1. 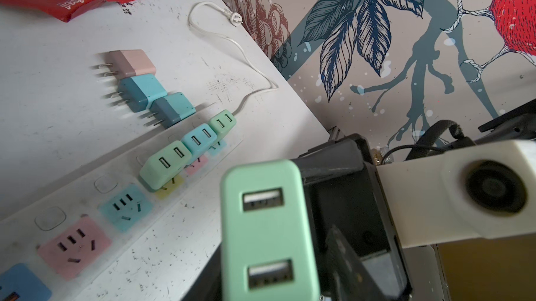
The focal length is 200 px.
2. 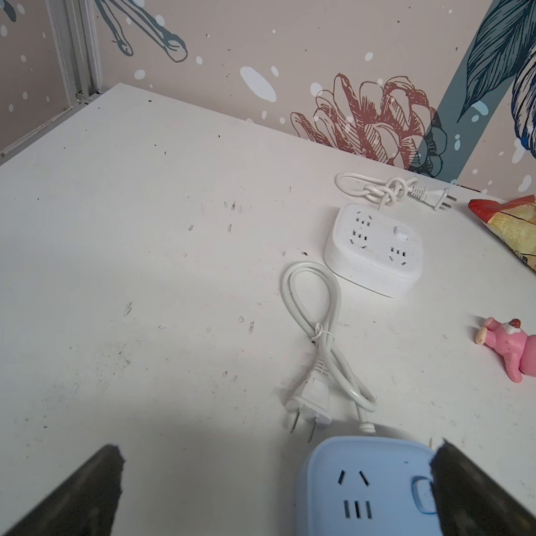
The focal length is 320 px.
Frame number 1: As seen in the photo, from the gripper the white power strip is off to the left.
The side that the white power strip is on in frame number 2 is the right.
